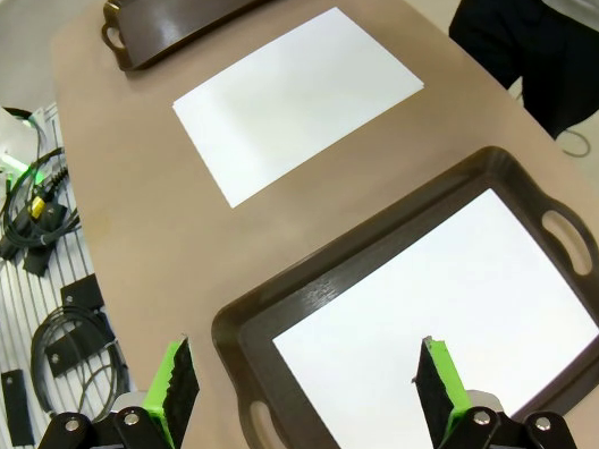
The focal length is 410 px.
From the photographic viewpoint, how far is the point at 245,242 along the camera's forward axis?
0.479 meters

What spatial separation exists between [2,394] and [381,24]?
0.970m

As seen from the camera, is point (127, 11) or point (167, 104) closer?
point (167, 104)

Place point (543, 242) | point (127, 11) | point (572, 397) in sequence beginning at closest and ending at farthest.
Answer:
1. point (572, 397)
2. point (543, 242)
3. point (127, 11)

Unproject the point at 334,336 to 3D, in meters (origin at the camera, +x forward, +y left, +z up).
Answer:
(0.414, -0.036, -0.116)

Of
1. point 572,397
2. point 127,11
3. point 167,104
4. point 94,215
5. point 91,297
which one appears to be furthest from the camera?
point 127,11

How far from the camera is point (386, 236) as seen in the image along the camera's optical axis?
0.441m

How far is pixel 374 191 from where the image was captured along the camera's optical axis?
469 millimetres

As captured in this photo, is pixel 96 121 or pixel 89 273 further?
pixel 89 273

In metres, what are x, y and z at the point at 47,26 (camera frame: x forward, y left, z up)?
(2.269, 1.788, 1.397)

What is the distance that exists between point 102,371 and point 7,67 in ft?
8.962

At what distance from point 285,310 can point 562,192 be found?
35.6 centimetres

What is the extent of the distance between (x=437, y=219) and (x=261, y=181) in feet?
0.705

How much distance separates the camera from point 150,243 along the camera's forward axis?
50.4 cm

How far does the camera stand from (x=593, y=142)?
1348mm

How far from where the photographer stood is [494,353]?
0.374 metres

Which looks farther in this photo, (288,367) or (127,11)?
(127,11)

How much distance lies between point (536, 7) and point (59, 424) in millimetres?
773

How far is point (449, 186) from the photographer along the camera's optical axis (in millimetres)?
438

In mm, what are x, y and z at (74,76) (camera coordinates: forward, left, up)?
(669, 433, 284)

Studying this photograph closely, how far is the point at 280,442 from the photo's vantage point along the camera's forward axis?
38.3 cm

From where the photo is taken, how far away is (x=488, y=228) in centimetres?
42.1

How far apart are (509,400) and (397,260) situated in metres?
0.194
